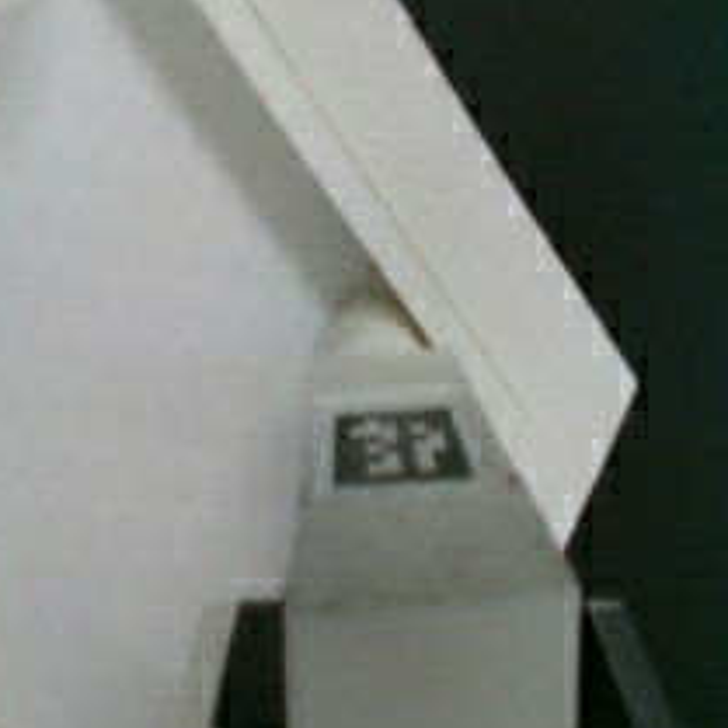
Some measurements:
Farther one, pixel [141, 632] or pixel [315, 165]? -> pixel [141, 632]
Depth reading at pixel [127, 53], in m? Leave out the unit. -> 0.135
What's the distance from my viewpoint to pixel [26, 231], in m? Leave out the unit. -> 0.138
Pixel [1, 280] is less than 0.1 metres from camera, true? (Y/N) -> N
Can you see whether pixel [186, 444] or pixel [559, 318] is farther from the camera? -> pixel [186, 444]
